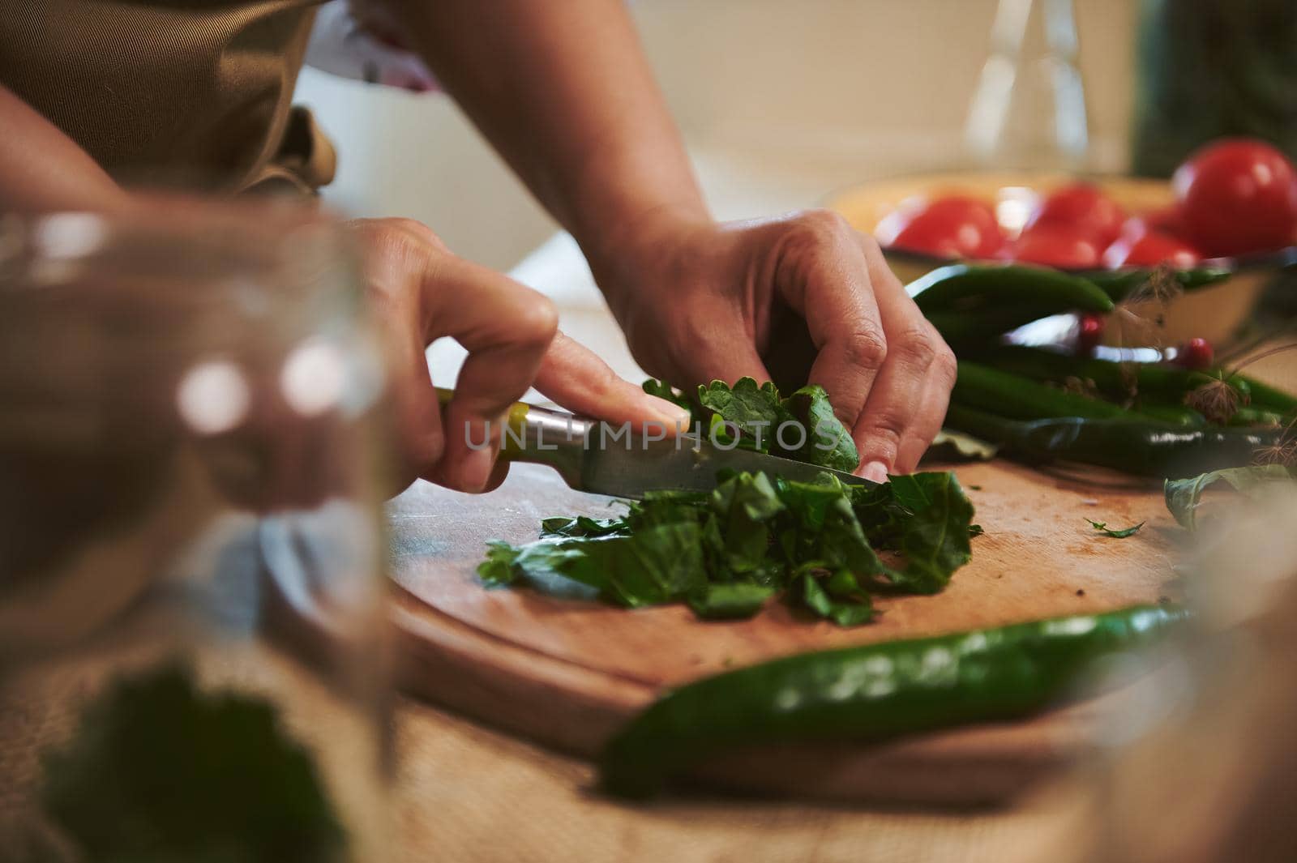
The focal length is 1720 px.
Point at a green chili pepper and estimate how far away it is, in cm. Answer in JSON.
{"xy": [875, 694], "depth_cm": 34.0}
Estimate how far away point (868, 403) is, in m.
0.481
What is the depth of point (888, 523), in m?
0.428
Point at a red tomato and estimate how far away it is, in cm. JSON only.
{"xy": [944, 228], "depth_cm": 73.0}
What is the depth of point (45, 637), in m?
0.289
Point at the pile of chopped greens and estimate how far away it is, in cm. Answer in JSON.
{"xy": [758, 530], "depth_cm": 40.3}
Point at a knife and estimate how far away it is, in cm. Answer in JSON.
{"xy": [632, 454], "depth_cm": 43.3}
